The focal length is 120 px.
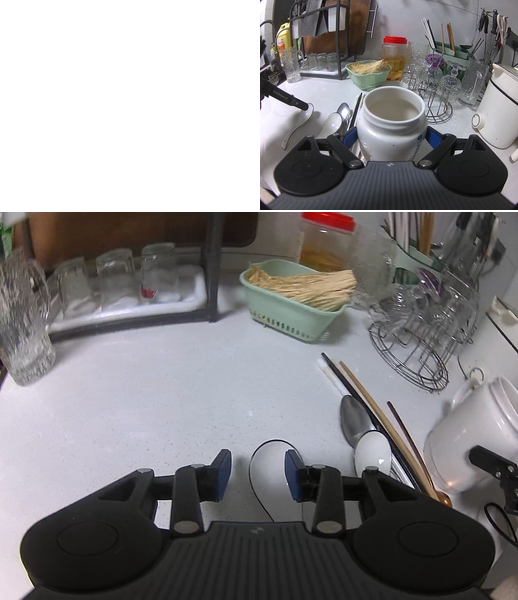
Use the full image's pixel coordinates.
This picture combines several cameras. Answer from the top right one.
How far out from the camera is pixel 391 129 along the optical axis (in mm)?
89

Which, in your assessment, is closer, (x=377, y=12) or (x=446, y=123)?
(x=446, y=123)

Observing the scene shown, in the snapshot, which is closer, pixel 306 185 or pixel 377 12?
pixel 306 185

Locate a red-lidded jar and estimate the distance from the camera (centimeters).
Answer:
(394, 55), 41.5 centimeters

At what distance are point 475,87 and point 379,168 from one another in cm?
33.8

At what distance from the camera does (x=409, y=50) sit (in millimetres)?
399

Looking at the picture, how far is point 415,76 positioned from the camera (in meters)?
0.319

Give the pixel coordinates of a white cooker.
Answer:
(499,113)

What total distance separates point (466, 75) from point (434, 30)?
0.778 ft

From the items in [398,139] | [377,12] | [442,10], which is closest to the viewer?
[398,139]

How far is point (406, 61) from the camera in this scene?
0.441 m

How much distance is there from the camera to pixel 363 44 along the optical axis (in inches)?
16.97

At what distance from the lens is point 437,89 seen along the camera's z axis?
33.6 centimetres

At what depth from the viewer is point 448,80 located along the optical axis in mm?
300

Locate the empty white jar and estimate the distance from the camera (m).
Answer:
(390, 129), 0.088 m

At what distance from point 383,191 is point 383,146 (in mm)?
50

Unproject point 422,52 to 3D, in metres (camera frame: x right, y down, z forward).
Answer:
(0.107, -0.165, 0.376)

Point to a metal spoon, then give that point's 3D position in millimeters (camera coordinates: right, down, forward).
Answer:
(343,110), at (-107, 22, 260)

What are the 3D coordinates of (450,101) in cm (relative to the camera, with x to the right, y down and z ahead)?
(18.1, 0.4, 32.9)

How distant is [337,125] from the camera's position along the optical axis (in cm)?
21.9

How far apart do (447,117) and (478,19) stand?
45.6 centimetres
